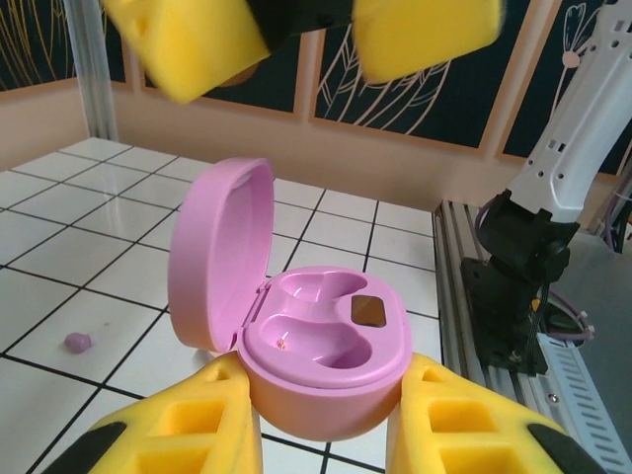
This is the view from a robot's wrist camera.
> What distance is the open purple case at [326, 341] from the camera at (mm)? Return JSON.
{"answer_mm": 90}
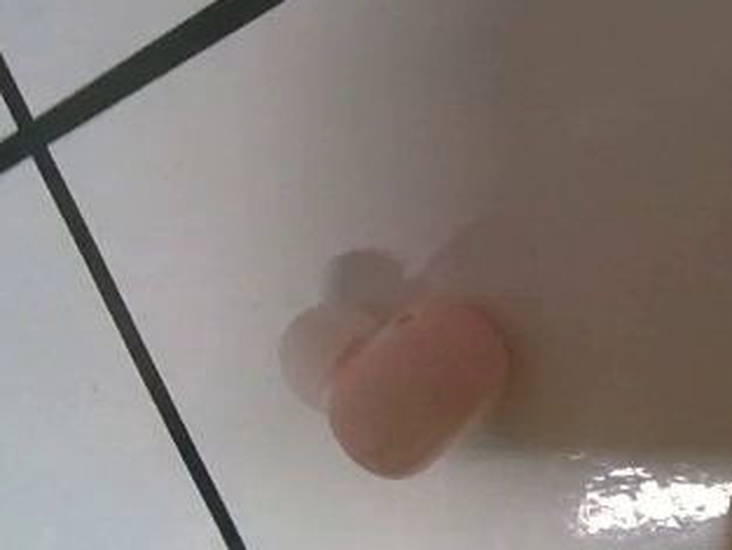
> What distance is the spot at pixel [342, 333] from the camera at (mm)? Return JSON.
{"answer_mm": 112}
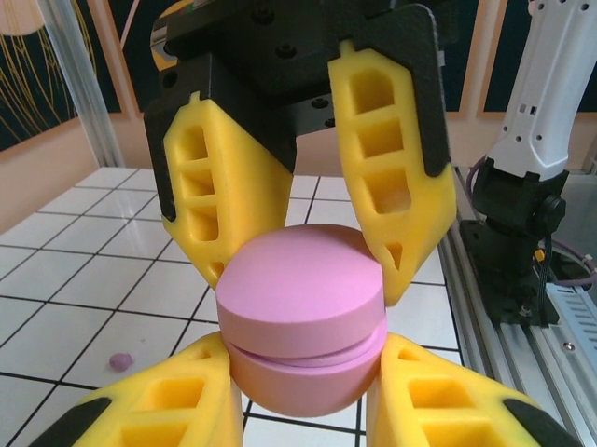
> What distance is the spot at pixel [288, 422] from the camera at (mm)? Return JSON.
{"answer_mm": 326}
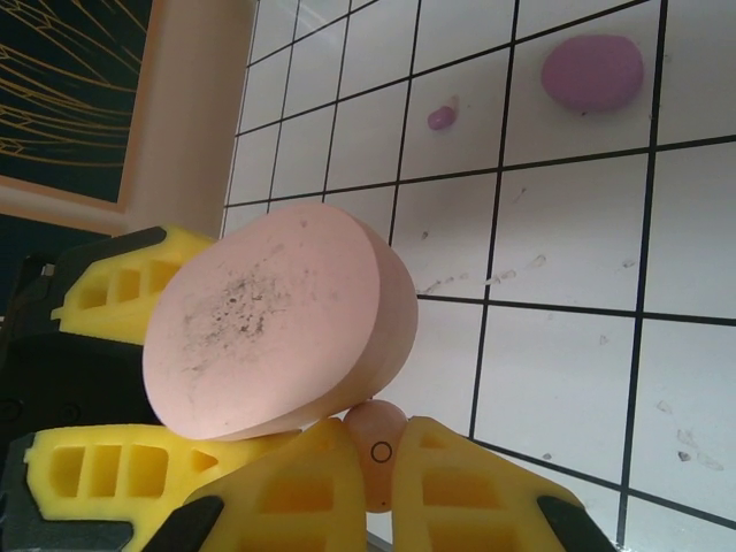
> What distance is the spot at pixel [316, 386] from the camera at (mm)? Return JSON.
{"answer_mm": 76}
